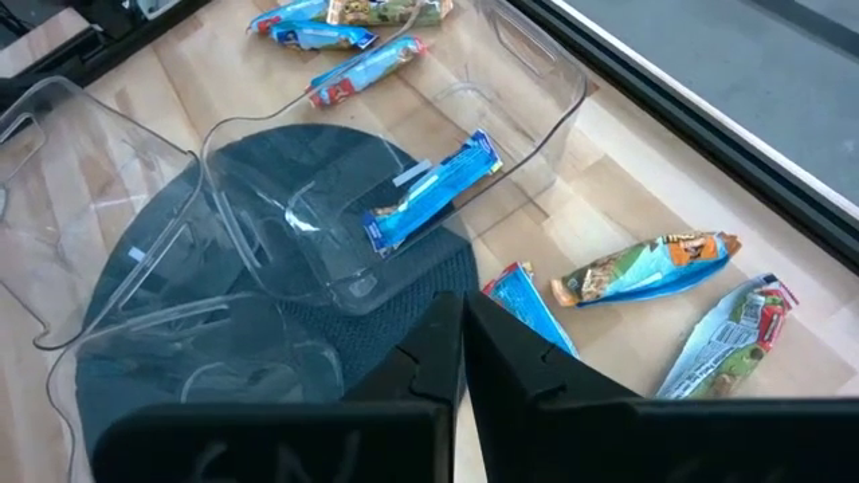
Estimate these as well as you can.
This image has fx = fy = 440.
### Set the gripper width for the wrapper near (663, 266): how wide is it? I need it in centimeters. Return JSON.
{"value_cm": 4.0}

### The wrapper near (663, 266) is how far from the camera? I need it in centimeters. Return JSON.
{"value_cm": 31.1}

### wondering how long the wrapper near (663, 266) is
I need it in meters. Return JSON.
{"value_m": 0.129}

